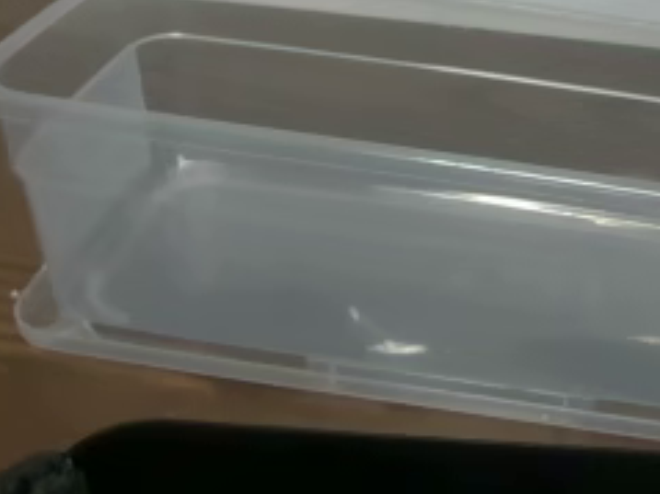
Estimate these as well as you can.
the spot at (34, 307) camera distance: 14.5in.
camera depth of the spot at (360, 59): 15.5in.
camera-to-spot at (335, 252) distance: 12.0in.
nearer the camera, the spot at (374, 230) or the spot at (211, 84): The spot at (374, 230).
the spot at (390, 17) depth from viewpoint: 14.9in.
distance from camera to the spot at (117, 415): 13.1in.
